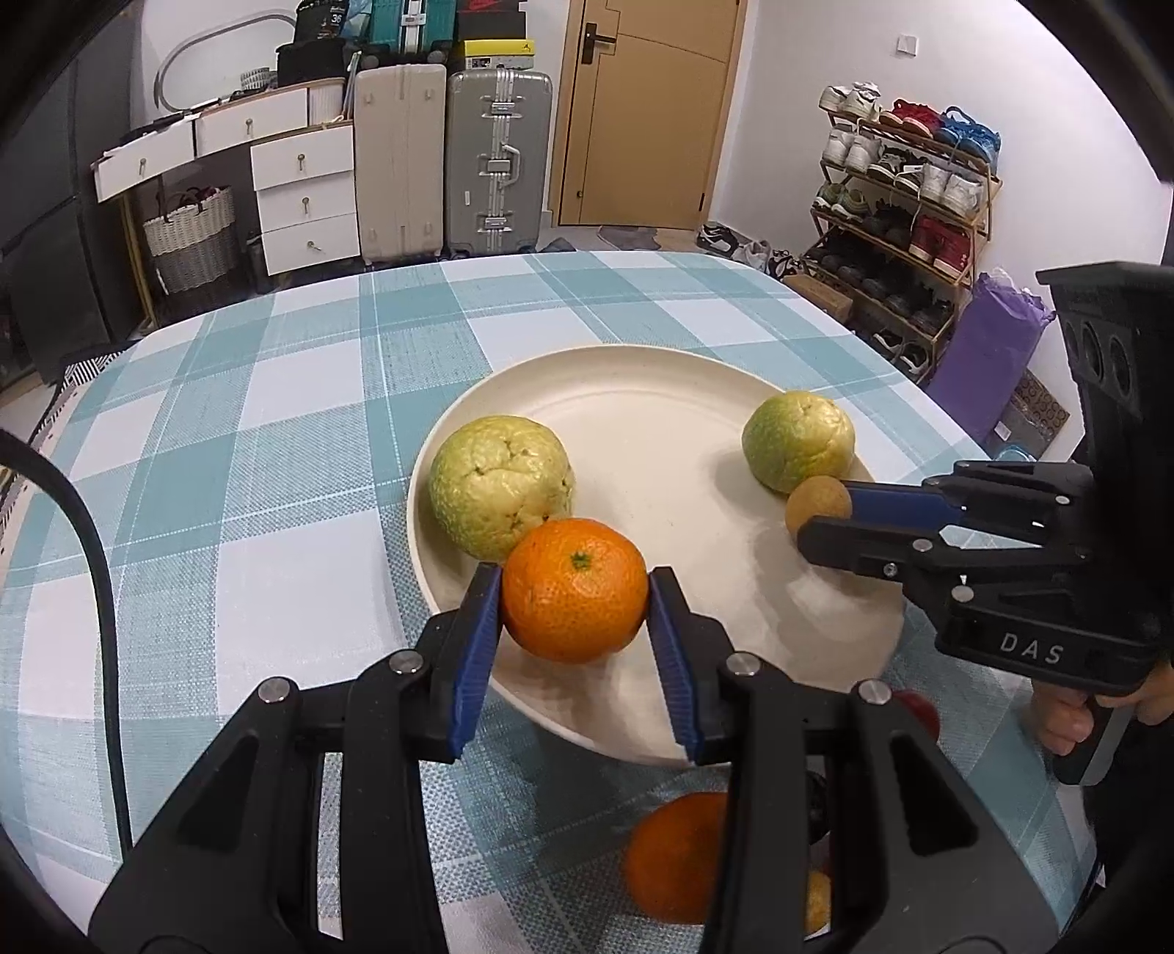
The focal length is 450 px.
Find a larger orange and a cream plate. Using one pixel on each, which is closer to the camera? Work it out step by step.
Larger orange: pixel (572, 581), depth ≈ 10.8 cm
Cream plate: pixel (646, 422), depth ≈ 24.8 cm
Comparison: 10.8 < 24.8
Closer: larger orange
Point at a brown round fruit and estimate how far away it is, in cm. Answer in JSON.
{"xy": [821, 494], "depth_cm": 17.2}
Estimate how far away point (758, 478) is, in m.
0.22
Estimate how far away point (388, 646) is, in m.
0.15
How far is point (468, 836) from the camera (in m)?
0.10
